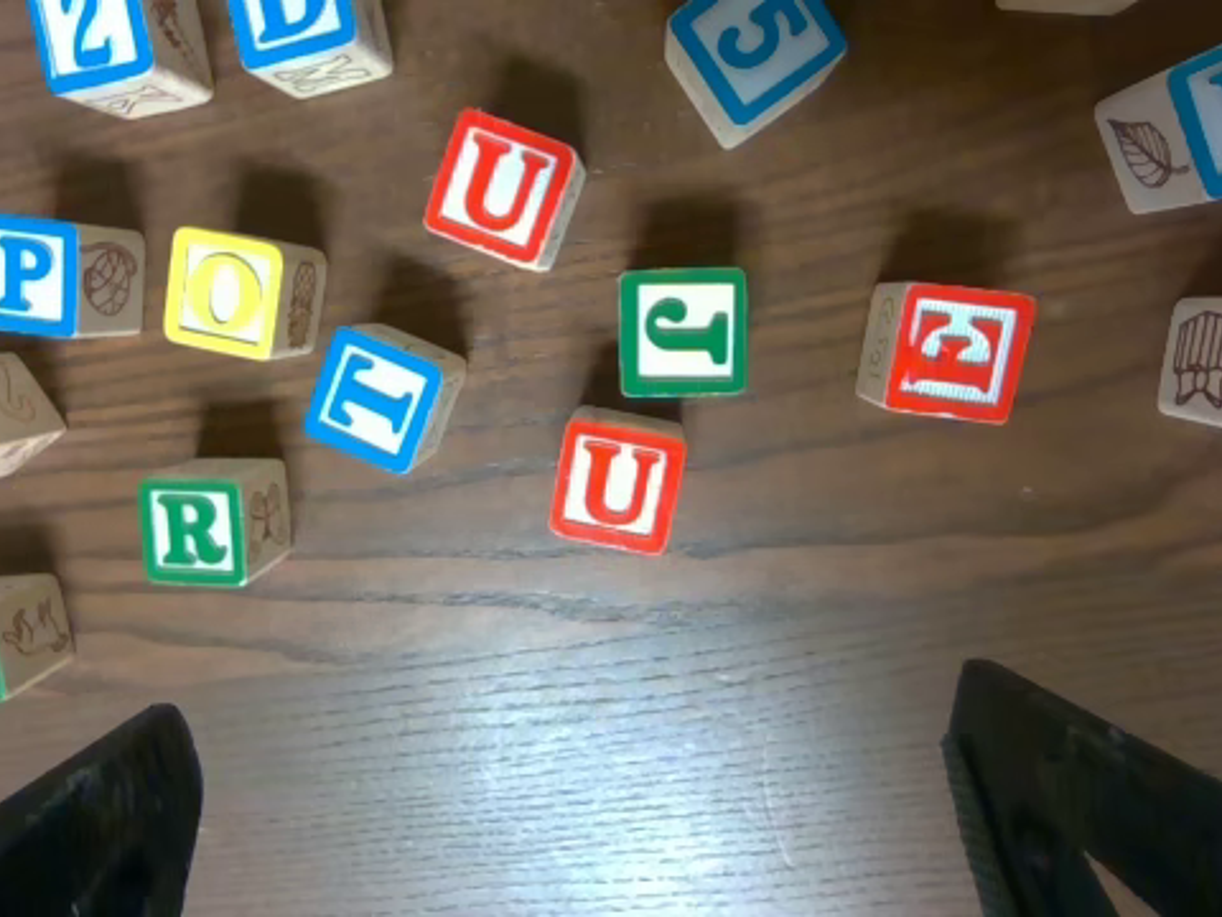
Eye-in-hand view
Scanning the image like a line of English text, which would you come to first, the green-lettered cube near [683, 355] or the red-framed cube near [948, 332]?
the green-lettered cube
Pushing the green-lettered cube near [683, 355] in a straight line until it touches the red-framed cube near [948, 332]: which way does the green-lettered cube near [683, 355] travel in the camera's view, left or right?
right
